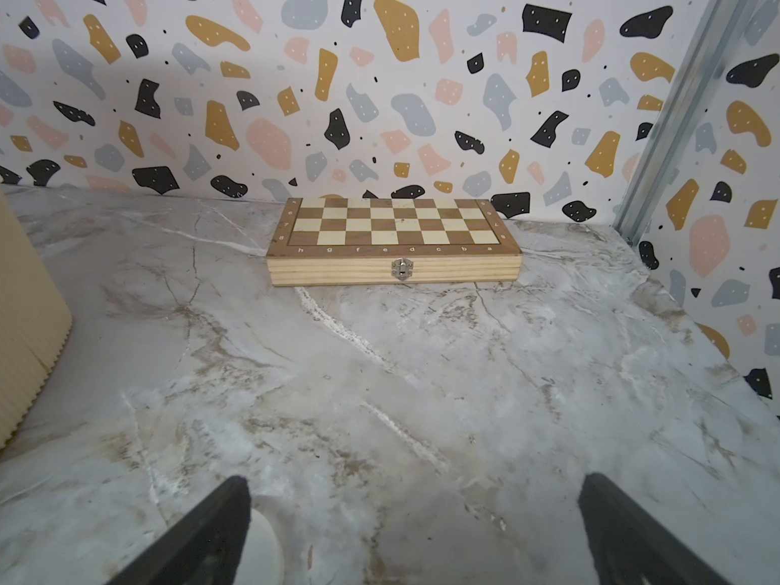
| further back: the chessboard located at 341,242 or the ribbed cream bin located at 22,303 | chessboard |
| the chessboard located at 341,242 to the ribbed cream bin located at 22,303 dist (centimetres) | 22 |
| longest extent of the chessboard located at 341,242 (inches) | 9 |
